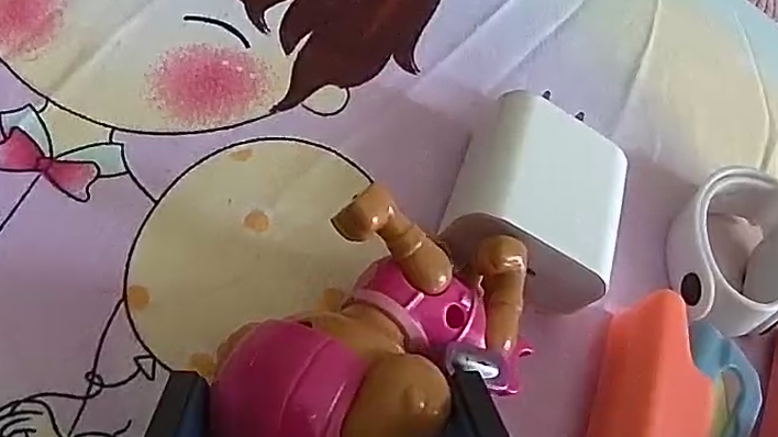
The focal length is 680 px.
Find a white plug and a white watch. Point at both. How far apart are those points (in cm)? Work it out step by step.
White plug: pixel (544, 179), depth ≈ 15.6 cm
White watch: pixel (758, 293), depth ≈ 18.1 cm
Gap in the image plane ≈ 9.2 cm
Depth gap = 18.1 − 15.6 = 2.5 cm
Total distance = √(gap in the image plane² + depth gap²) = √(9.2² + 2.5²) = 9.5 cm
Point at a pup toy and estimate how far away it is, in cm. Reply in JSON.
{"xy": [324, 402], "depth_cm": 10.6}
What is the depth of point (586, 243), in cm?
15.2
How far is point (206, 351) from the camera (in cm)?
14.0
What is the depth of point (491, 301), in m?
0.144
